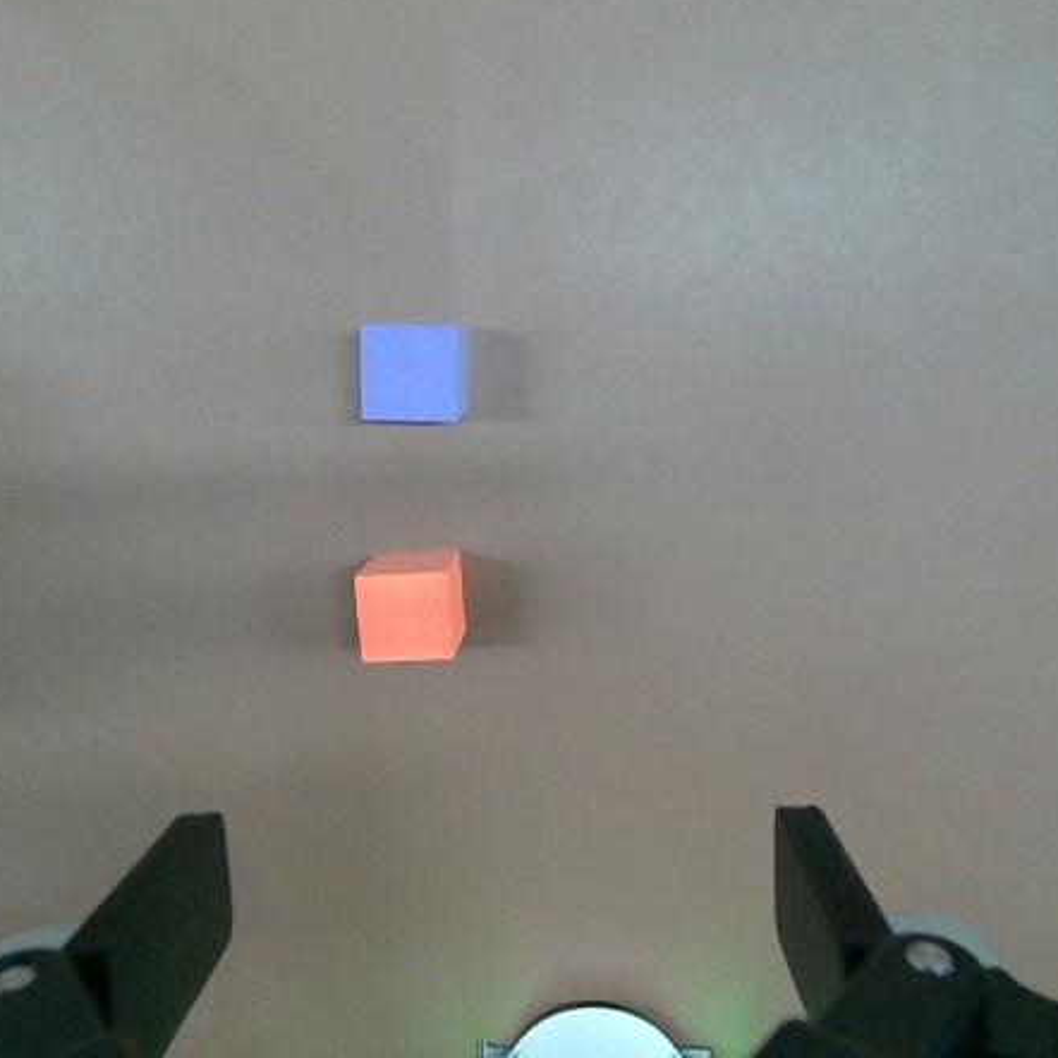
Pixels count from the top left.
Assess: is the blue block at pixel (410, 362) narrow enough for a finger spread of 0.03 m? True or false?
false
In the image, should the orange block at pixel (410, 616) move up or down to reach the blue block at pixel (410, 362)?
up
